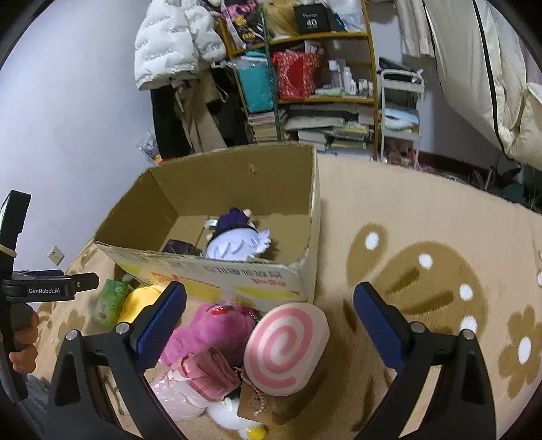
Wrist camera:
Prompt: How far from the yellow plush seen at (139,300) is the crowded shelf seen at (305,85), in metres?
Response: approximately 1.004 metres

Prompt: Please report the distance between the lens and the green tissue pack seen at (110,301). (in metres)
Response: approximately 0.216 metres

Prompt: Please tell me the depth of the spot at pixel (221,273) as seen from the camera. (in metres)
Response: approximately 0.144 metres

Prompt: Of the two, the pink bear plush seen at (210,332) and the pink swirl cushion seen at (286,349), which is closest to the camera?
Response: the pink swirl cushion

Prompt: What's the distance to the white-haired purple doll seen at (237,237) from the camera position, in metres?
Response: approximately 0.218 metres

